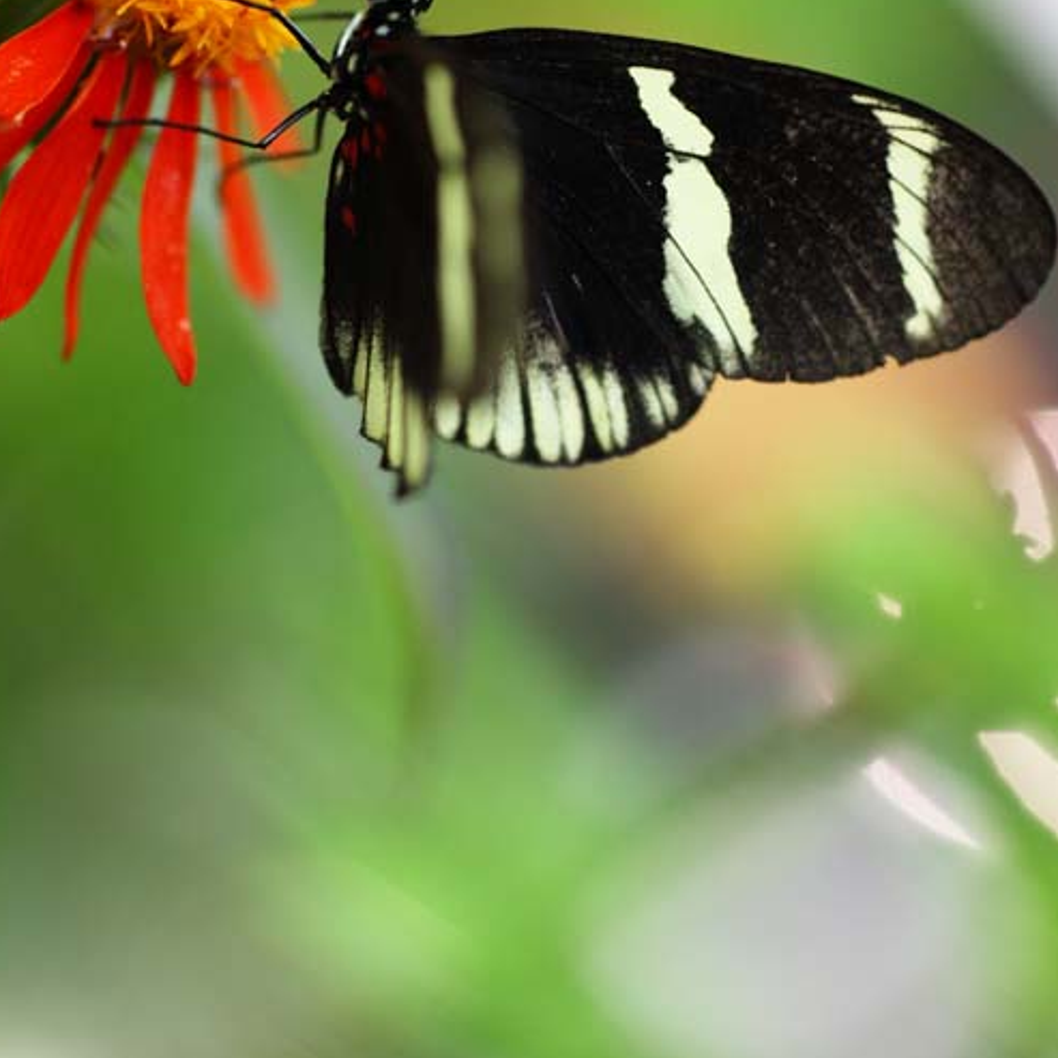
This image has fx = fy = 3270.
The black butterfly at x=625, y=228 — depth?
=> The camera is 17.8 centimeters from the black butterfly at x=625, y=228.
